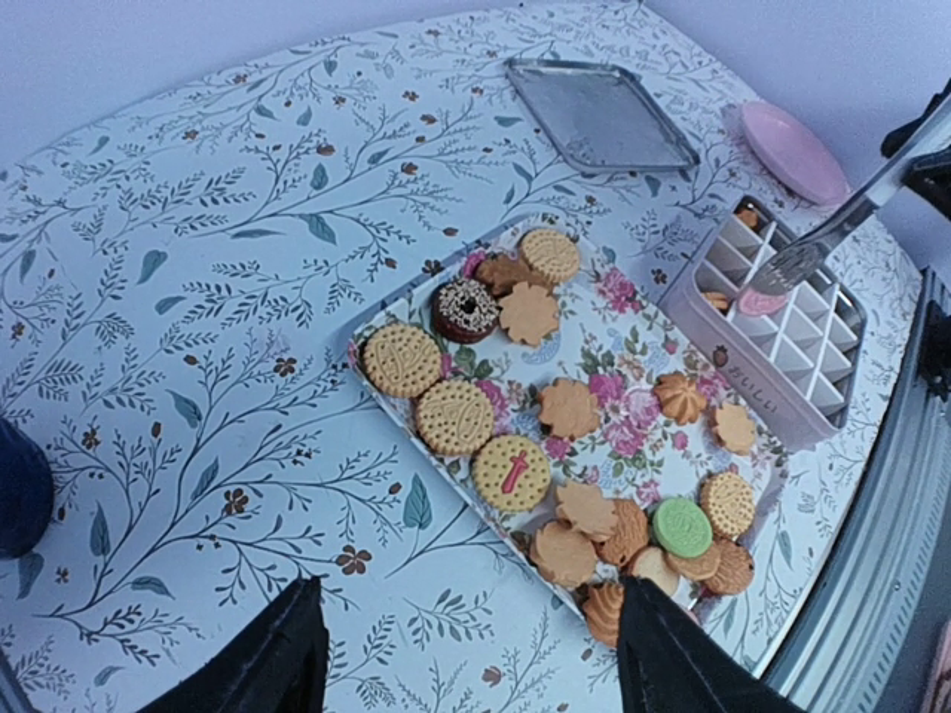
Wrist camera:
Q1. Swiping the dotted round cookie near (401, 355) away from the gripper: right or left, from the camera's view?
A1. left

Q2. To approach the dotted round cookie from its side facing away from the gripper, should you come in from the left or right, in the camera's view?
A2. left

